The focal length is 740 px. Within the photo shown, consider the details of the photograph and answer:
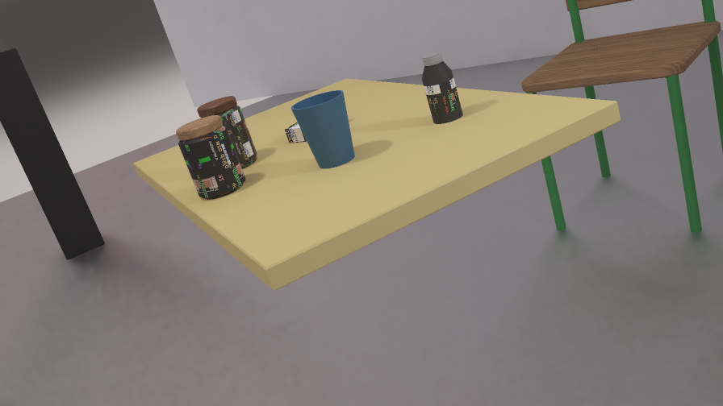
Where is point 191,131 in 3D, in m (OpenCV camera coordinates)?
(-0.249, -0.105, 1.088)

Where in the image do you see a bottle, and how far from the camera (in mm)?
(440, 89), 1120 mm

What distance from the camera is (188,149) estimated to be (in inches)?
43.26

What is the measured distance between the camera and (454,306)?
1967mm

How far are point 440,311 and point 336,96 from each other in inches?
39.15

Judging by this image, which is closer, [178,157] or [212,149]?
[212,149]

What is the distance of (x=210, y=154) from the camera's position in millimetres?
1098

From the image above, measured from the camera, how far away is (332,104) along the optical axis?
105.8cm

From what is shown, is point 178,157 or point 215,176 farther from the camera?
point 178,157

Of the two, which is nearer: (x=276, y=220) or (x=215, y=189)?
(x=276, y=220)

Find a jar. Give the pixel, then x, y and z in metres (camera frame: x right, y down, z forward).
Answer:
(211, 157), at (-0.223, -0.068, 1.100)

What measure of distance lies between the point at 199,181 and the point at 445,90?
39.5 cm

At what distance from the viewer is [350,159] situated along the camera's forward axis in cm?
110.2

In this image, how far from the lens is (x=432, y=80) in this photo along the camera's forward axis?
1.118m

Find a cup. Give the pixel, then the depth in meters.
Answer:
[326, 128], 1.067 meters

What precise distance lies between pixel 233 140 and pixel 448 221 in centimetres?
138.1

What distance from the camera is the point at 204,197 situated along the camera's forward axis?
1129 mm

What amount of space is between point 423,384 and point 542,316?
1.137 feet

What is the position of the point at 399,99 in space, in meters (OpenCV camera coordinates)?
(0.071, -0.193, 1.380)

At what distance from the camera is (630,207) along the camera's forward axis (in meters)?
2.200
